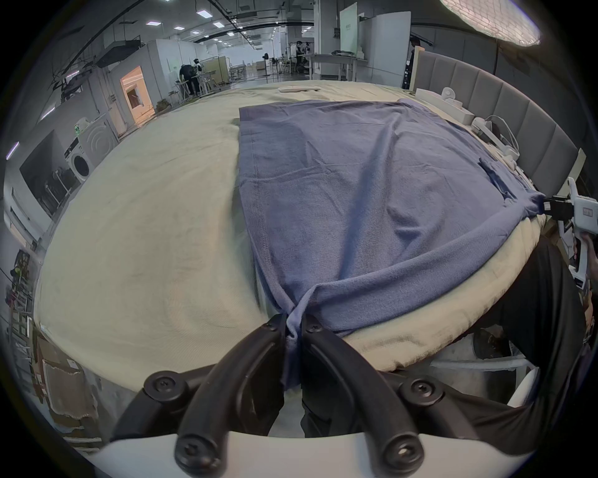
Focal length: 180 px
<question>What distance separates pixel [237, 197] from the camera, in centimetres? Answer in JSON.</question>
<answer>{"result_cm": 16.9}</answer>
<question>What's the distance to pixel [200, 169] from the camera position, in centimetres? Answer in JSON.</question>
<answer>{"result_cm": 20.5}</answer>
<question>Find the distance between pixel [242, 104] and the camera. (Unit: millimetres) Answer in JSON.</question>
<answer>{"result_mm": 398}</answer>
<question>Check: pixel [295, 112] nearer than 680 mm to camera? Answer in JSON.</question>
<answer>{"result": true}</answer>
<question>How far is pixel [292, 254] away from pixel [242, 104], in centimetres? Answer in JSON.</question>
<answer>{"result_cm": 51.0}</answer>
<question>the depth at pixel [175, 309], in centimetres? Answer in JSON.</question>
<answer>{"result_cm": 11.0}</answer>
